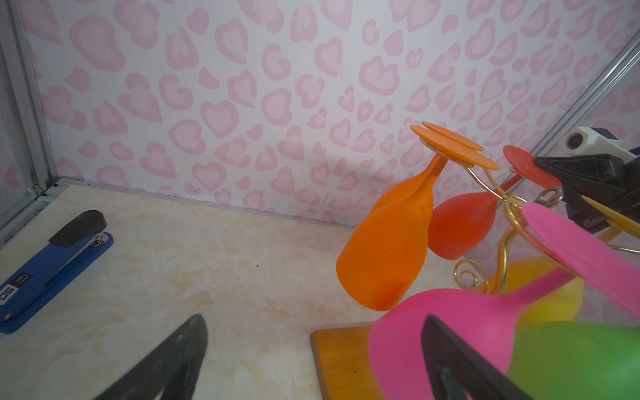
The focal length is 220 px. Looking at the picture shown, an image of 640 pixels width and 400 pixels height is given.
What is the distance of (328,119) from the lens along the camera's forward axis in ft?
1.692

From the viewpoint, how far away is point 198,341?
3.48 inches

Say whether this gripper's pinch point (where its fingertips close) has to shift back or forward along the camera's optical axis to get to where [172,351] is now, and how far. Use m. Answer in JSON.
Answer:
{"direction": "back", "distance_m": 0.021}

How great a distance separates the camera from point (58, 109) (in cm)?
39.5

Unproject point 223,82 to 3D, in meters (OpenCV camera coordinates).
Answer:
(-0.169, -0.211, 0.429)

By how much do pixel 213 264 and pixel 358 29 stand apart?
19.73 inches

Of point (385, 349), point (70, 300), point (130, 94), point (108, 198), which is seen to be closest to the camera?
point (385, 349)

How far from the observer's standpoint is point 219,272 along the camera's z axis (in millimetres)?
406

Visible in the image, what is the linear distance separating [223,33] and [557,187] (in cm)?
53.3

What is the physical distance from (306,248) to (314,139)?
24.5 centimetres

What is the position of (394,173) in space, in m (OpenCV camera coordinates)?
(0.237, -0.071, 0.640)

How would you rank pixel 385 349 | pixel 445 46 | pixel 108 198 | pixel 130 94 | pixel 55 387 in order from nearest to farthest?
pixel 385 349 < pixel 55 387 < pixel 130 94 < pixel 108 198 < pixel 445 46

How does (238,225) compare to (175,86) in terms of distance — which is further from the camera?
(238,225)

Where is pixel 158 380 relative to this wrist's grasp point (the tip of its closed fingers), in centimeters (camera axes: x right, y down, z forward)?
(-4.5, -0.1, -2.7)

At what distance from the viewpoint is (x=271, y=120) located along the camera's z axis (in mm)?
488

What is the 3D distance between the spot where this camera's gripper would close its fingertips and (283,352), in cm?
30.3

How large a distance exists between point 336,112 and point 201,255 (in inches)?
15.64

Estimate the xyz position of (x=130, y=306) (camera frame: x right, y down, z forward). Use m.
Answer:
(-0.255, 0.140, 0.315)

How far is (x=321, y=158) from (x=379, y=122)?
164mm

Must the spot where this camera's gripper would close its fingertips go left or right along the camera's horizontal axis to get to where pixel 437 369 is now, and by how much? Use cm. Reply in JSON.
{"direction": "right", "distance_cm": 4.7}

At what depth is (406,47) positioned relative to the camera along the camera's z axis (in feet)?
1.540

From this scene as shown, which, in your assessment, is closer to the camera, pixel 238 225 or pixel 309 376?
pixel 309 376

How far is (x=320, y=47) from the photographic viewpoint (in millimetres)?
434

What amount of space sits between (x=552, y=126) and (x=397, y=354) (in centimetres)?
87.3

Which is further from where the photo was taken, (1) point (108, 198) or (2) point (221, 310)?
(1) point (108, 198)

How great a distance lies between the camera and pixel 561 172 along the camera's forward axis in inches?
10.92

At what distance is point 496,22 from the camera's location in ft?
1.581
